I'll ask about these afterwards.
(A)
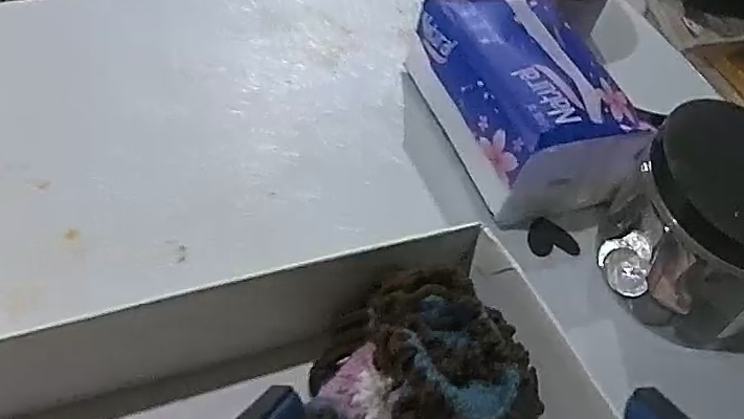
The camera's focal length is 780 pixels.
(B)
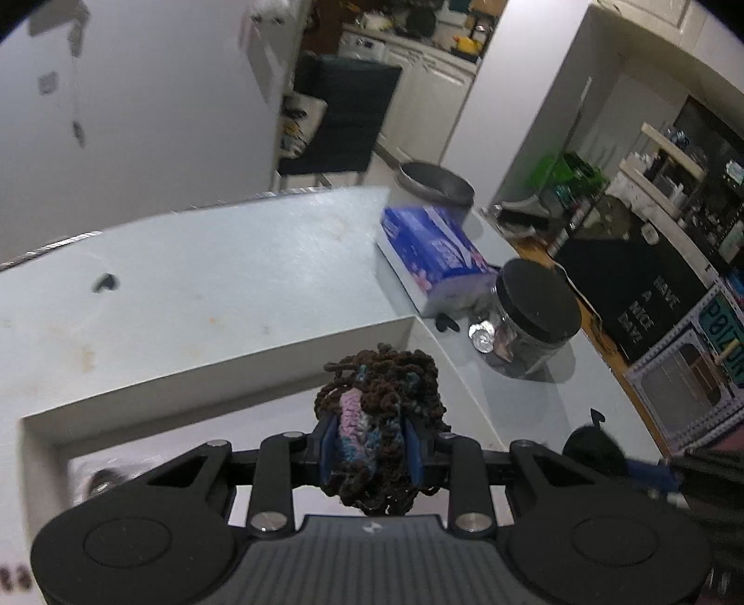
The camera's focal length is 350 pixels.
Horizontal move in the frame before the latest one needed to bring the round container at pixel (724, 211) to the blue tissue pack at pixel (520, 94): left.
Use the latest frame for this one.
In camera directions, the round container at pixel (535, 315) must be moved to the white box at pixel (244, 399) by 24.1 cm left, 6.6 cm down and 3.5 cm back.
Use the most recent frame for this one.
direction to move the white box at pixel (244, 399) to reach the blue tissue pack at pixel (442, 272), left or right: right
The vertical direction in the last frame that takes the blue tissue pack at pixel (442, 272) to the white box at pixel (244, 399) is down.
